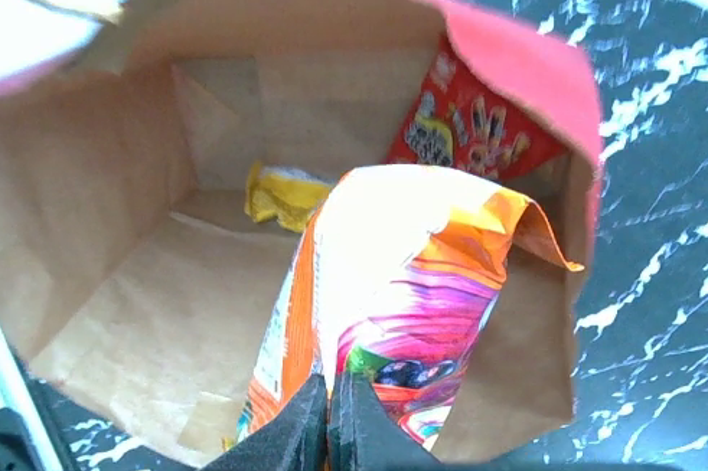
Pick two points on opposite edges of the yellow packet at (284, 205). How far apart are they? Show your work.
Real size ≈ 4.8 cm
Opposite edges: (280, 225), (293, 169)
Apparent size = √((293 - 280)² + (225 - 169)²) = 57 px
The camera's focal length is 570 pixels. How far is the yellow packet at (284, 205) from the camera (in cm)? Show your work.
Distance from the camera = focal length × real size / apparent size = 570 × 4.8 / 57 = 48.0 cm
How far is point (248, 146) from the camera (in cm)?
44.9
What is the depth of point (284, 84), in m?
0.415
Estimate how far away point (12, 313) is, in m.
0.323
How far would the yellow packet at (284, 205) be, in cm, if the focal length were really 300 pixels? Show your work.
Distance from the camera = focal length × real size / apparent size = 300 × 4.8 / 57 = 25.3 cm
